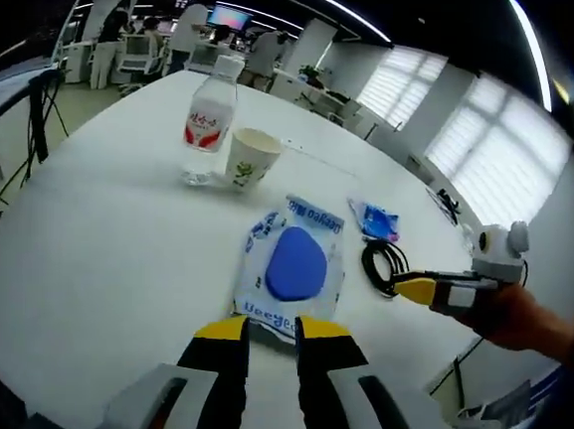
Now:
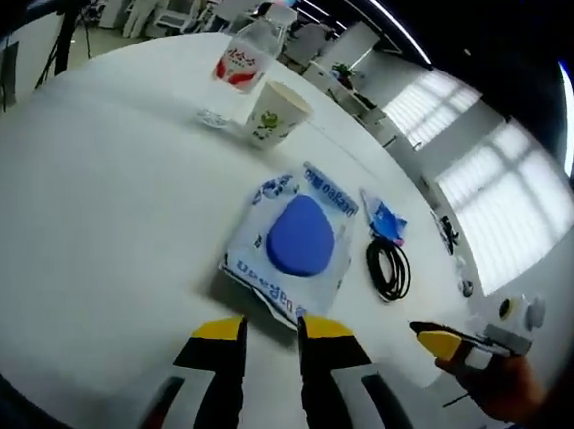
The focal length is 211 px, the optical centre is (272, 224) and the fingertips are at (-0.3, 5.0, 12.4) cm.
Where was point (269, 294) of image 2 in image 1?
[274, 324]
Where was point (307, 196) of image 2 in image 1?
[294, 226]
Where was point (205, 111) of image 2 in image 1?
[187, 171]
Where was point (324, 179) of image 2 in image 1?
[307, 206]
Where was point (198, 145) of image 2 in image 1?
[186, 206]
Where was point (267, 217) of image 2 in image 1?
[262, 258]
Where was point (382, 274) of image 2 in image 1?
[379, 274]
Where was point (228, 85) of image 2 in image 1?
[199, 149]
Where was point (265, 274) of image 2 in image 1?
[268, 308]
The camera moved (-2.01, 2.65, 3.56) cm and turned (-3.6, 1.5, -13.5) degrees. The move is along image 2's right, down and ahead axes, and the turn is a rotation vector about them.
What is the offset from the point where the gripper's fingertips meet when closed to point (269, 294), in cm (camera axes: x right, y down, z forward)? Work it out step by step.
In image 1: (274, 324)
Lens distortion: small
With the camera's turn undone = (274, 324) rotated by (3.6, -1.5, 13.5) degrees = (247, 306)
Shift in x = 247 - 269 = -22 px
Pixels from centre = 247 - 272 = -25 px
Depth = (focal length * move right - pixels from centre * move ahead) / shift = (211 * (-2.01) - (-25) * 3.56) / (-22) = (-424.11 - (-89)) / (-22) = -335.11 / (-22) = 15.2 cm
Right of the camera ≈ -0.2 cm
Down from the camera ≈ 5.2 cm
Offset = (right, down, depth) - fingertips = (-0.2, 5.2, 15.2) - (-0.3, 5.0, 12.4) = (0.1, 0.2, 2.8) cm
Is that point where the fingertips would close? no
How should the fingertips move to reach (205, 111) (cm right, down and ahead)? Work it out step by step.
In image 1: (187, 171)
Lens distortion: too large to triangulate
Estimated depth ≈ 22.3 cm
Right of the camera ≈ -8.3 cm
Down from the camera ≈ -13.9 cm
Offset = (right, down, depth) - fingertips = (-8.3, -13.9, 22.3) - (-0.3, 5.0, 12.4) = (-8.0, -18.9, 9.9) cm
Is that point where the fingertips would close? no
